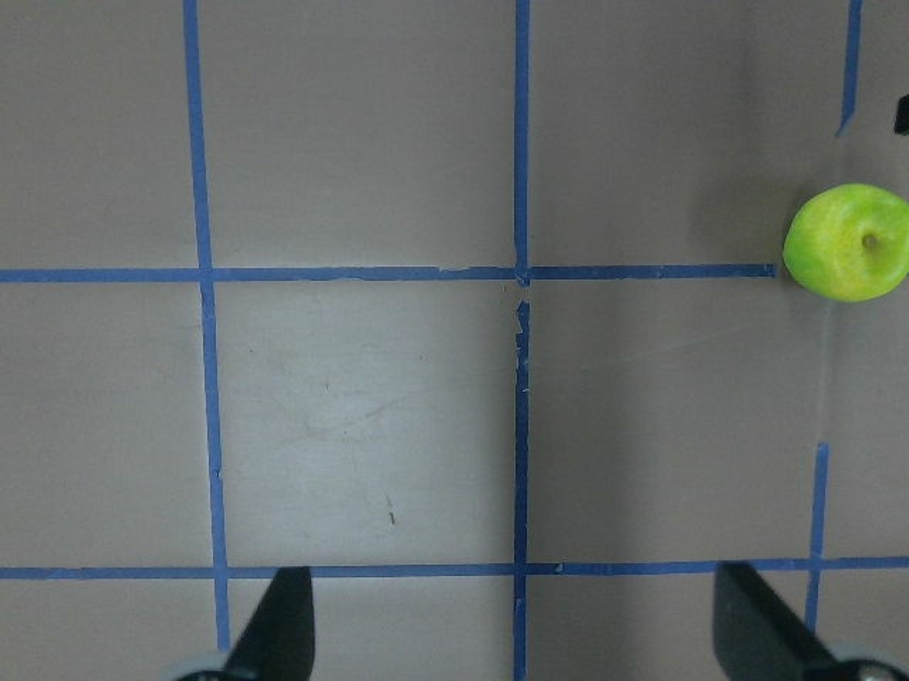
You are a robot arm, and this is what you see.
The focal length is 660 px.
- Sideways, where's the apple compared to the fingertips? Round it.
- right: 24cm
